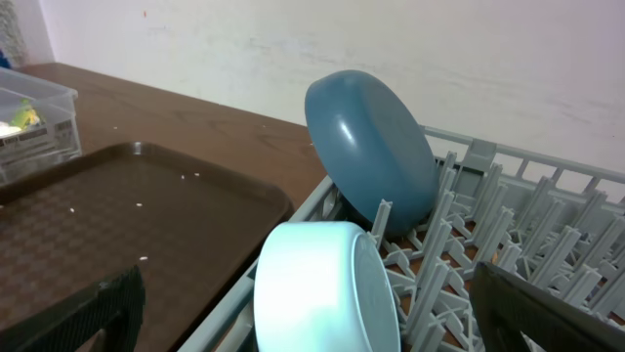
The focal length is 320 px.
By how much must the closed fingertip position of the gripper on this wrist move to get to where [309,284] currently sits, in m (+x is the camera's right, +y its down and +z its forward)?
(0.000, 0.022, 0.069)

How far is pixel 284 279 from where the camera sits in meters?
0.167

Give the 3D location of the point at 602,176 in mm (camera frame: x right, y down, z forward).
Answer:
(349, 2, 373)

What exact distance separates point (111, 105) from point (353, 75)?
0.548m

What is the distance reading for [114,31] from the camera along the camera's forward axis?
0.751 metres

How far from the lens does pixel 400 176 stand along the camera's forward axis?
29.7 cm

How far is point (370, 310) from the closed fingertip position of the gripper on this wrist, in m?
0.093

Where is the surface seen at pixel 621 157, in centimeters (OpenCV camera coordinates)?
(47.6, -2.6, 47.9)

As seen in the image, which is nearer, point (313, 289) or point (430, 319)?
point (313, 289)

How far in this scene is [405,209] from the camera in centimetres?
30.7

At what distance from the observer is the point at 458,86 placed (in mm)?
523

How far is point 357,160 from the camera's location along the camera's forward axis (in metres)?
0.284

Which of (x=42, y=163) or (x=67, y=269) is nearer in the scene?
(x=67, y=269)

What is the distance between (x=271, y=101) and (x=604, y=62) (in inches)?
21.33

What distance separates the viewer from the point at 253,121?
650 mm

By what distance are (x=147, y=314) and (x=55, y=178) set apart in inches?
16.38

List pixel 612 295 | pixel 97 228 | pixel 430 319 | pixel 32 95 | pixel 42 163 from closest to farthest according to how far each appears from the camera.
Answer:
pixel 430 319 → pixel 612 295 → pixel 97 228 → pixel 42 163 → pixel 32 95

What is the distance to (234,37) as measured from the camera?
635mm

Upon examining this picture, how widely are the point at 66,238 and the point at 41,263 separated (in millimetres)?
35

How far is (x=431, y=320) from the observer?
0.246m

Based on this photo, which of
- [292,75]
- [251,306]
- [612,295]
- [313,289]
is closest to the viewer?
[313,289]

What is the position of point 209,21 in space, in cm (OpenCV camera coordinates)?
(-20.3, -31.3, 64.2)

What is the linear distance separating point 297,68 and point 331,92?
329 millimetres

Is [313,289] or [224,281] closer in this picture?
[313,289]

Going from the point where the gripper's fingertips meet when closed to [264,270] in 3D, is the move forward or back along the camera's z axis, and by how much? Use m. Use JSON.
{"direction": "forward", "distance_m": 0.078}

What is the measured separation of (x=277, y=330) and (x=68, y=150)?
16.54 inches

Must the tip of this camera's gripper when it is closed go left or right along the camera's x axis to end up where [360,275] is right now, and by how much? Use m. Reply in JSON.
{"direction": "right", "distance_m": 0.029}
